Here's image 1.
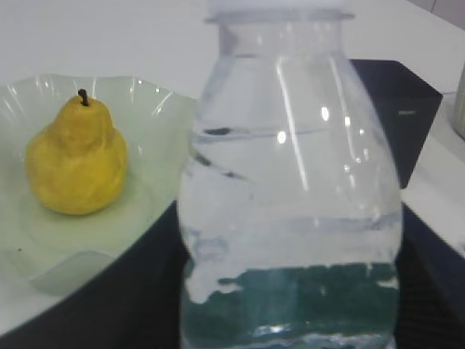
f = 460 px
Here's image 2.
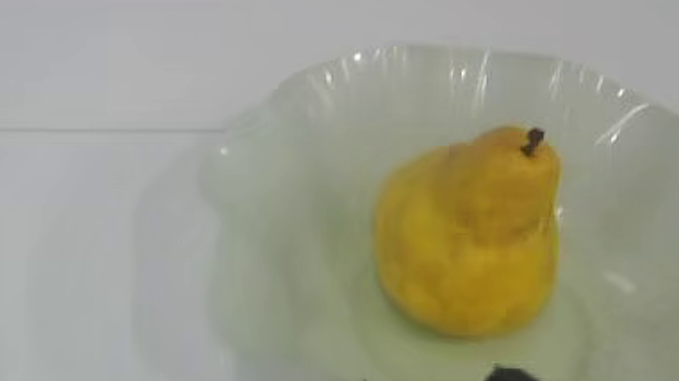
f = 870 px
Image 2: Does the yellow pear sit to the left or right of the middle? right
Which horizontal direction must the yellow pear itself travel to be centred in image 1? right
